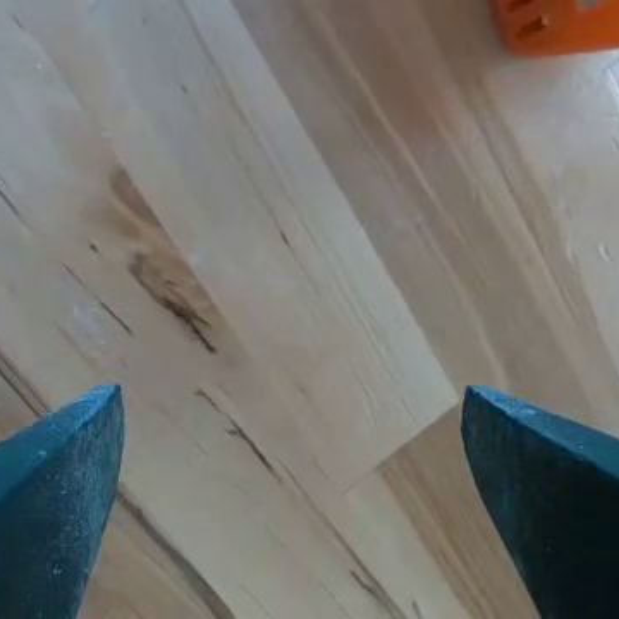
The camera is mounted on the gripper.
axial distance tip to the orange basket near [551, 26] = 2.2 in
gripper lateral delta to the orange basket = 2.5 in right
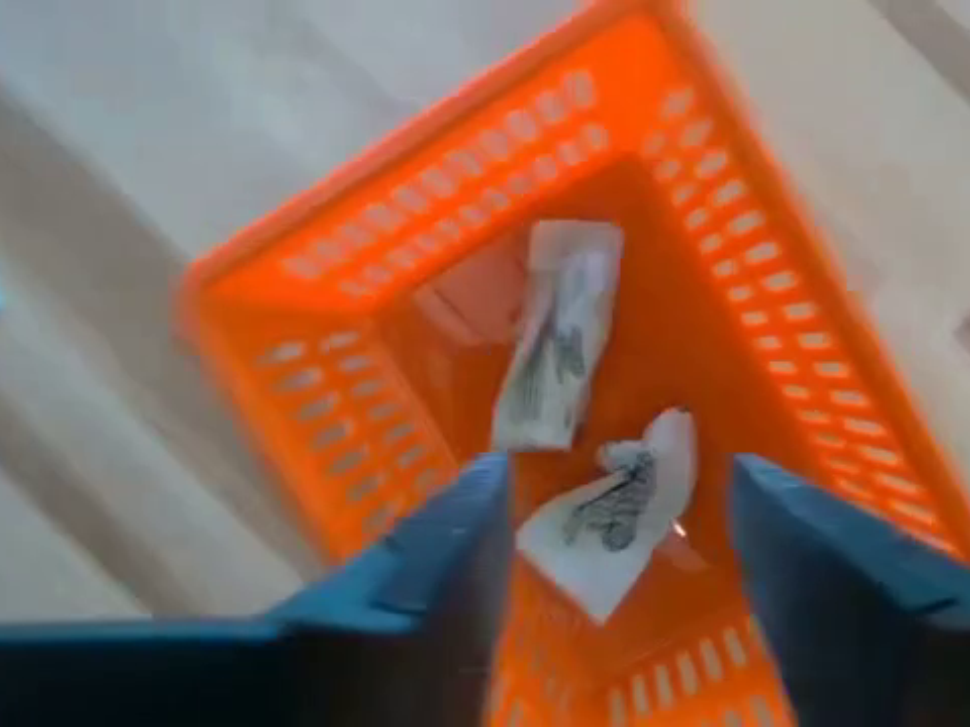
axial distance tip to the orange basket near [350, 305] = 2.7 in
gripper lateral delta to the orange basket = 2.6 in left
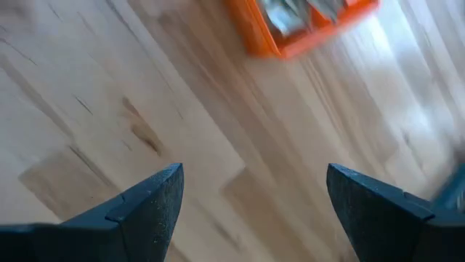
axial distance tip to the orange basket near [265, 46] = 3.4 in
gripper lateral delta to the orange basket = 0.4 in right
